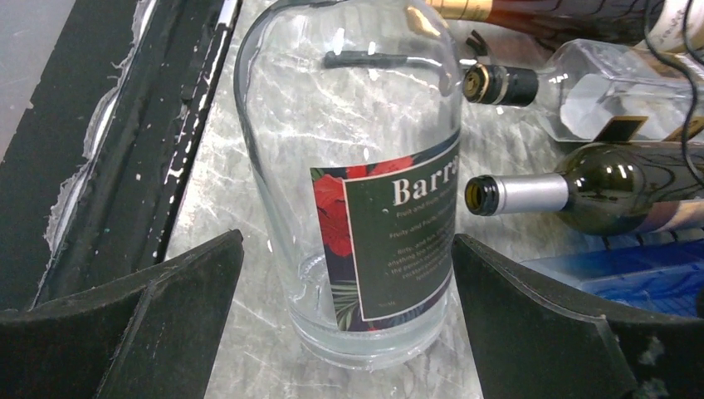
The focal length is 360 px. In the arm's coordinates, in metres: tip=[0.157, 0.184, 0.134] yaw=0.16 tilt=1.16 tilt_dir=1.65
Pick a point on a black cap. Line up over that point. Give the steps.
Black cap: pixel (497, 85)
Going straight down, the gripper lands at: (344, 243)
Gap right in the image ≈ 0.121 m
Gap up in the image ≈ 0.129 m
Image right, in the arm's axes = (cos(yaw), sin(yaw)) = (cos(0.16), sin(0.16)) = (0.987, 0.159)
Image up, in the arm's axes = (-sin(yaw), cos(yaw)) = (-0.159, 0.987)
Move = gap right × image right + gap up × image up = 0.121 × (0.987, 0.159) + 0.129 × (-0.159, 0.987) = (0.099, 0.147) m
Target = tip + move = (0.157, 0.184) + (0.099, 0.147) = (0.256, 0.331) m
Distance to move = √(0.099² + 0.147²) = 0.177 m
Already lined up (within 0.02 m)? 0.177 ≥ 0.02, so no
